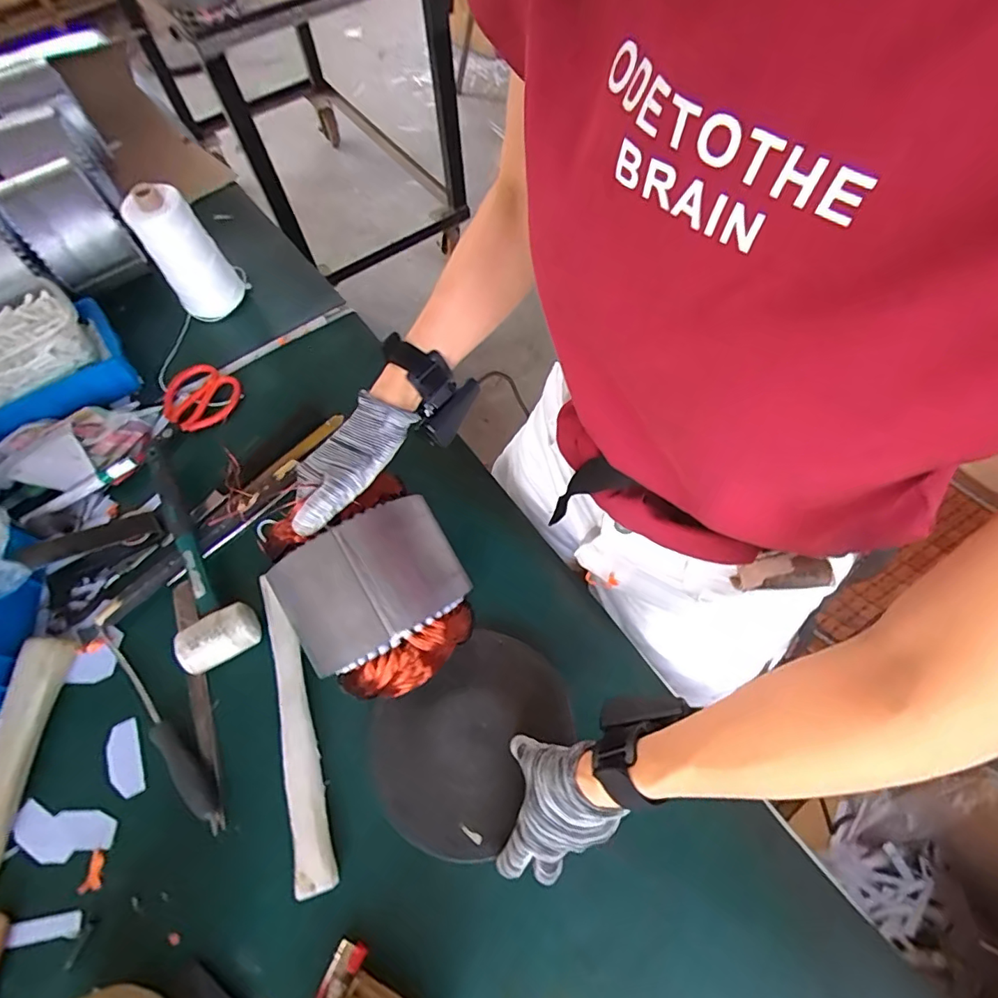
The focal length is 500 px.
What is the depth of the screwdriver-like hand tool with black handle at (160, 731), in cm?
50.6
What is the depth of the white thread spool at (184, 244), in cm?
69.4
